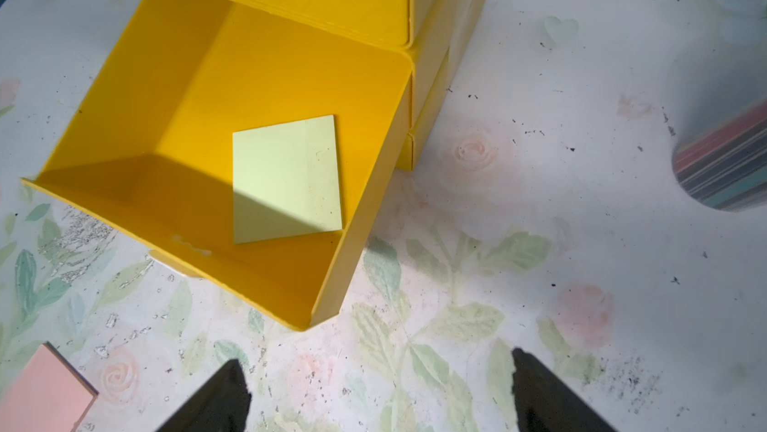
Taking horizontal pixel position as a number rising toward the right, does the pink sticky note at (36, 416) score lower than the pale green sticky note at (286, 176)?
yes
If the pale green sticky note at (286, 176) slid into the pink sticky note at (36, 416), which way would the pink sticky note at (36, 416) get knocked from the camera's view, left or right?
left
